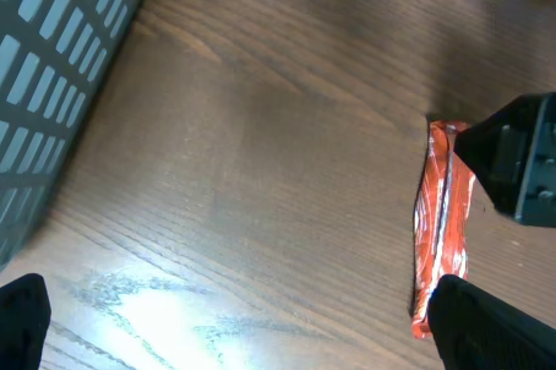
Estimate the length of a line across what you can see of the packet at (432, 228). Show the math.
Physical span ≈ 4.2 cm
Edge pixels: (414, 227), (462, 232)
Span in pixels = √((462 - 414)² + (232 - 227)²) = 48 px
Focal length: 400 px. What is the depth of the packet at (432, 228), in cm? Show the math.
Distance from the camera = focal length × physical span / span in pixels = 400 × 4.2 / 48 = 35.0 cm
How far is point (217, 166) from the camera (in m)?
0.335
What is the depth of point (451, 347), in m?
0.086
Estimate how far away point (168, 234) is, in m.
0.328
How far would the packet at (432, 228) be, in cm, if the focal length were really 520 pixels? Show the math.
Distance from the camera = focal length × physical span / span in pixels = 520 × 4.2 / 48 = 45.5 cm
